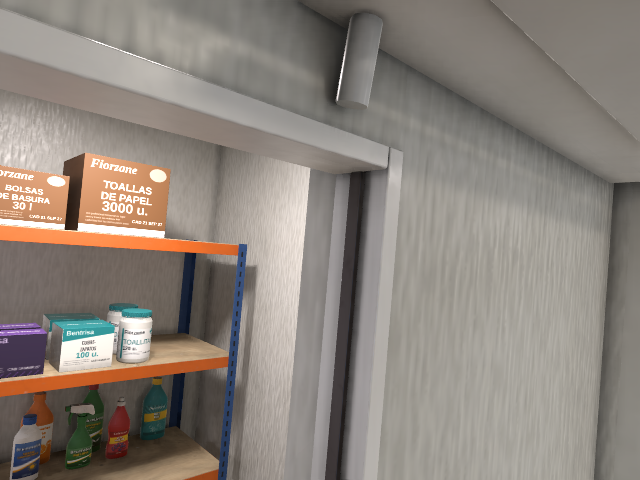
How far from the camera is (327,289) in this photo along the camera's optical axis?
1.343 ft

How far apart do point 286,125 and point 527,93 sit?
0.265m

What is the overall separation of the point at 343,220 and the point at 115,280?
166.5 cm

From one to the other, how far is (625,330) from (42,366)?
145.5 centimetres

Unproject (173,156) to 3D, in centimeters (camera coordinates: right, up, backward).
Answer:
(-65.3, 37.2, -195.8)

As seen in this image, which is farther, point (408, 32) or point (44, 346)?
point (44, 346)

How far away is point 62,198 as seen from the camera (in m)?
1.299

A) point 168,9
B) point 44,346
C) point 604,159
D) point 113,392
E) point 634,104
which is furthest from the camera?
point 113,392

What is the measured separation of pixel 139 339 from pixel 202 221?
735mm

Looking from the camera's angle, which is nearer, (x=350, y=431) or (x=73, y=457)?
(x=350, y=431)

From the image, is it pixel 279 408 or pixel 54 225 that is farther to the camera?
pixel 279 408

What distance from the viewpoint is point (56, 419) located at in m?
1.686

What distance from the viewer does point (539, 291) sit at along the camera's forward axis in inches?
23.69

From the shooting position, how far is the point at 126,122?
1.817m

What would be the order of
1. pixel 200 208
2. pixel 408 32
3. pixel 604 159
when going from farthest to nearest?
pixel 200 208 > pixel 604 159 > pixel 408 32

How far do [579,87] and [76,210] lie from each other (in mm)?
1376

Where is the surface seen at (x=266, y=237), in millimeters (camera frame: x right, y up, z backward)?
(-217, 10, -1786)

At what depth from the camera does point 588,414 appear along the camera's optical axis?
2.521 ft

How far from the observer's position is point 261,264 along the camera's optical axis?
179.6cm

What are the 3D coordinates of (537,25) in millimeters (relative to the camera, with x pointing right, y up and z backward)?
(144, 142, -291)

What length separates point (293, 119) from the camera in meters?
0.297

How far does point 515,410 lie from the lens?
56.4cm

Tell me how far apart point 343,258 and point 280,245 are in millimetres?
1337
